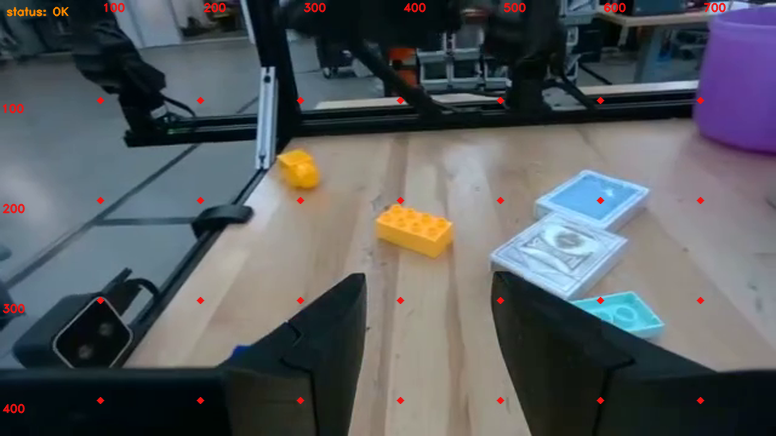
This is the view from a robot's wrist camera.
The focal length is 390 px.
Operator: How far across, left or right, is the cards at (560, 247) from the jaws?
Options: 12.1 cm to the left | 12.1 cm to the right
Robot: 12.1 cm to the right
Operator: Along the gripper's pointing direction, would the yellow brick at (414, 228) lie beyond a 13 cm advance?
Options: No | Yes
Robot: Yes
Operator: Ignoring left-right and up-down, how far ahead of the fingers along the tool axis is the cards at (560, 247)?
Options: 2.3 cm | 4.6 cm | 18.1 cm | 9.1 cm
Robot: 18.1 cm
